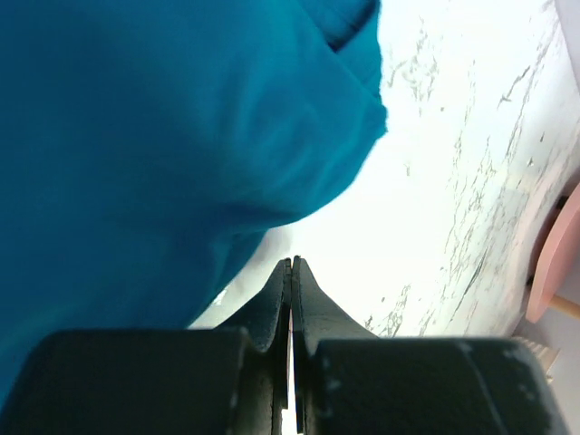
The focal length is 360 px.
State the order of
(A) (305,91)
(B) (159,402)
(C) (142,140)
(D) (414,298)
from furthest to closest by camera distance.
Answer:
(D) (414,298) → (A) (305,91) → (C) (142,140) → (B) (159,402)

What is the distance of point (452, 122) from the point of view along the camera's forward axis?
21.5cm

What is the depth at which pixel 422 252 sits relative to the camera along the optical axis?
264mm

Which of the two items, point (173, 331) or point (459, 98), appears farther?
point (459, 98)

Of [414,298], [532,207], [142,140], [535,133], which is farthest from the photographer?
[532,207]

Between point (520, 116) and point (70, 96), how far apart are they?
31.8 cm

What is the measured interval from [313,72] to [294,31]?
15mm

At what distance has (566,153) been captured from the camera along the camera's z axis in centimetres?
44.5

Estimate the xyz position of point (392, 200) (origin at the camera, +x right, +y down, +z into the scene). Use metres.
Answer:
(0.056, -0.010, 0.205)

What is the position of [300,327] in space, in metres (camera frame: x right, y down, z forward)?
(0.001, 0.024, 0.079)

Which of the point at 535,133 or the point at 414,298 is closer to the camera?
the point at 414,298

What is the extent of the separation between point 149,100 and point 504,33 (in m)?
0.221

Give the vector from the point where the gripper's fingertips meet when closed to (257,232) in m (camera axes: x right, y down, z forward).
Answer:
(-0.013, -0.013, -0.010)

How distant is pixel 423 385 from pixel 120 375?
2.7cm

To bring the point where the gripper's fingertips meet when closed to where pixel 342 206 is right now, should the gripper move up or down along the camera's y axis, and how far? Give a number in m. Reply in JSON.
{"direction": "up", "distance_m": 0.025}

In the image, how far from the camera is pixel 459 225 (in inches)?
11.49

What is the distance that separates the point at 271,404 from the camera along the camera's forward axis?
60 millimetres

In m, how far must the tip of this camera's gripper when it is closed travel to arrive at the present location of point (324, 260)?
0.038

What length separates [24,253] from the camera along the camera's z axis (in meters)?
0.092

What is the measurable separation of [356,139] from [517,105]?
0.207 metres

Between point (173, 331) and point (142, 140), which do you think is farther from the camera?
point (142, 140)

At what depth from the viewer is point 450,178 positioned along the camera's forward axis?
0.244 meters

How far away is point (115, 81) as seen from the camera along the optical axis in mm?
84

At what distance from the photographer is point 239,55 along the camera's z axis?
0.099 m

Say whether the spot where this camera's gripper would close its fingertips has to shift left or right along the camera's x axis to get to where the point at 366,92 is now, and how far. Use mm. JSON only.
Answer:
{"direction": "right", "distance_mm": 28}

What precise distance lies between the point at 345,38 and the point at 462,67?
108 millimetres

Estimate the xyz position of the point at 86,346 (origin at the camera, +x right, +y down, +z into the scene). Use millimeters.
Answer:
(-19, 12, 33)
